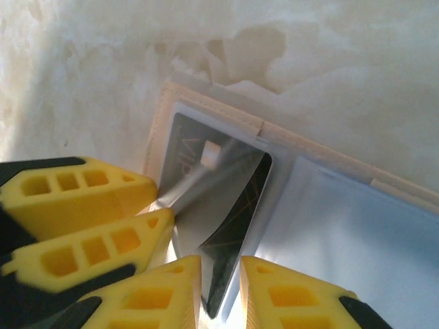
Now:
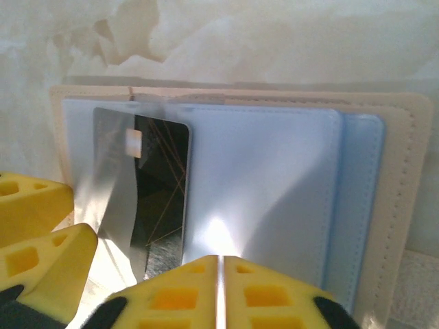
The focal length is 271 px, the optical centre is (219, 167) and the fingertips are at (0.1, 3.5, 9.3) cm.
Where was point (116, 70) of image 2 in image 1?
[222, 89]
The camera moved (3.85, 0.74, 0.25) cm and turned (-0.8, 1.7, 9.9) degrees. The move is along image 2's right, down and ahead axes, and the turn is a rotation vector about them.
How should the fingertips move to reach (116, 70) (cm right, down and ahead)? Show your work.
Same point in image 1: (222, 89)
Lens distortion: small
With the camera's turn undone = (222, 89) rotated by (0.8, -1.7, -9.9) degrees = (200, 86)
Shift in x = 200 - 116 = 84 px
Pixels from centre = 200 - 219 = -19 px
Depth = (focal length × move right - pixels from centre × move ahead) / shift = (271 × 3.85 - (-19) × 0.25) / 84 = (1043.35 - (-4.75)) / 84 = 1048.1 / 84 = 12.5 cm
Right of the camera = (x - centre x) × depth / focal length = (116 - 219) × 12.5 / 271 = -4.8 cm
Down from the camera = (y - centre y) × depth / focal length = (70 - 167) × 12.5 / 271 = -4.5 cm
From the fingertips = (right, down, depth) - fingertips = (-4.8, -4.5, 12.5) - (0.1, 3.5, 9.3) = (-4.9, -8.0, 3.2) cm
Would closing now pinch that exact spot? no
